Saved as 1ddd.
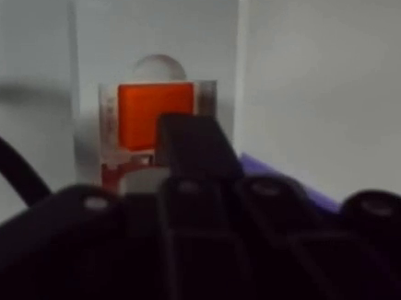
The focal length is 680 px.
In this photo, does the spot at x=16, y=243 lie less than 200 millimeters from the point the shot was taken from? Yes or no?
yes
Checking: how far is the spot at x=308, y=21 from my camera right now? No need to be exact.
234 millimeters
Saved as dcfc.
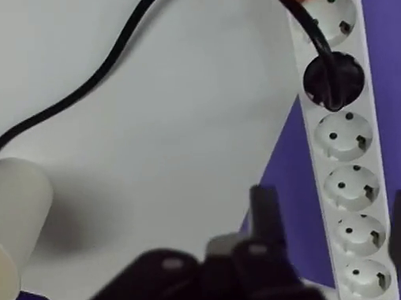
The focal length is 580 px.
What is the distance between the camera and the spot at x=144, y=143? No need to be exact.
472 millimeters
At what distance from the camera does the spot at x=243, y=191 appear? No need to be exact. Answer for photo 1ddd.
133 millimeters
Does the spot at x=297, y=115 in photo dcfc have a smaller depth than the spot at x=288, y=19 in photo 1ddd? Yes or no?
no
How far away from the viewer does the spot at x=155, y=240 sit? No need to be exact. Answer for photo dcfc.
518 millimeters
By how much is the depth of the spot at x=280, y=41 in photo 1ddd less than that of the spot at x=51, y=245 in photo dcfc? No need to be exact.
300 millimeters
